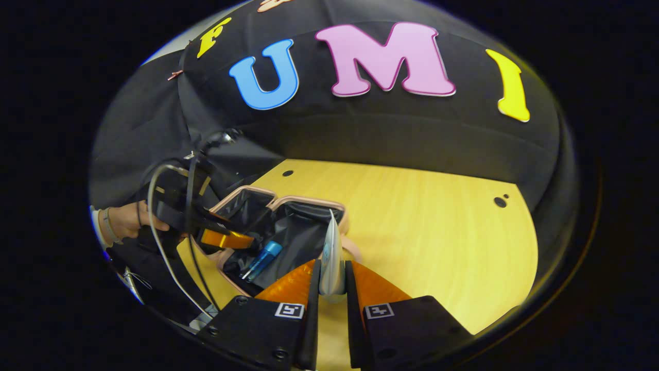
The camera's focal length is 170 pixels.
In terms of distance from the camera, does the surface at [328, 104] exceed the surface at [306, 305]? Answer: Yes.
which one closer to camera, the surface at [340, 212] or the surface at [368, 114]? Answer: The surface at [340, 212].
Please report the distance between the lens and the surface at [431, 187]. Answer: 47.9 cm.
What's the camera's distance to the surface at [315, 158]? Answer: 76.1 cm.
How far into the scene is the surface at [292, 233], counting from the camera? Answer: 40.9 cm.
